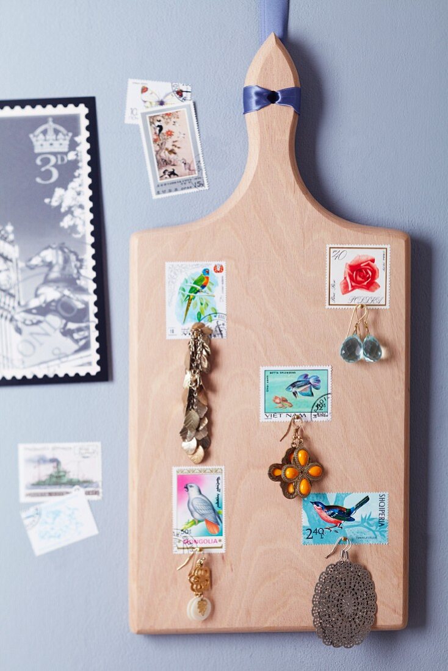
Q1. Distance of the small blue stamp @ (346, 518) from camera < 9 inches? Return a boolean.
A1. False

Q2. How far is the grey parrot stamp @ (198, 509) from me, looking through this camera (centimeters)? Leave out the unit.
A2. 43.0

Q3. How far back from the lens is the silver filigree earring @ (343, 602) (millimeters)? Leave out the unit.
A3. 429

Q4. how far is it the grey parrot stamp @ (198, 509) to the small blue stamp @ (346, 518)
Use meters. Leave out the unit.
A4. 0.080

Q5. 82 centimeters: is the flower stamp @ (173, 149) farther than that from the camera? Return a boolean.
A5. False

